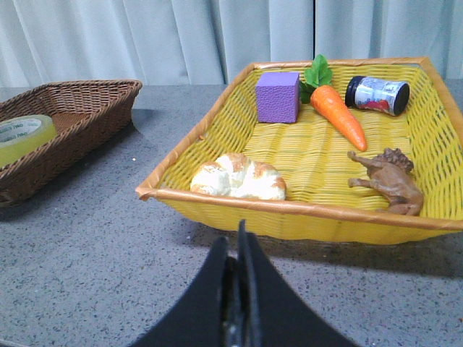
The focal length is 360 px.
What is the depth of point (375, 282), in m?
0.30
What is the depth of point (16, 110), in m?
0.65
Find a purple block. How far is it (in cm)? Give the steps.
Location: (277, 88)
Opposite edges: (277, 72), (277, 122)
Span in pixels = 122 - 72 = 50 px
Actual span ≈ 7.8 cm
Distance from the camera = focal length * actual span / span in pixels = 360 * 7.8 / 50 = 56.2 cm
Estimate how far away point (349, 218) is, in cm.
27.2
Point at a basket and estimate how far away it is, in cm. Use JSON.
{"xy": [322, 210], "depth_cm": 27.7}
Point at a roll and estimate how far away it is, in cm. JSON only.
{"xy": [23, 134], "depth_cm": 52.3}
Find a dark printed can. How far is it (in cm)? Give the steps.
Location: (370, 93)
Opposite edges: (374, 109), (380, 78)
Span in pixels = sqrt((380 - 374)^2 + (109 - 78)^2) = 32 px
Actual span ≈ 4.4 cm
Distance from the camera = focal length * actual span / span in pixels = 360 * 4.4 / 32 = 49.5 cm
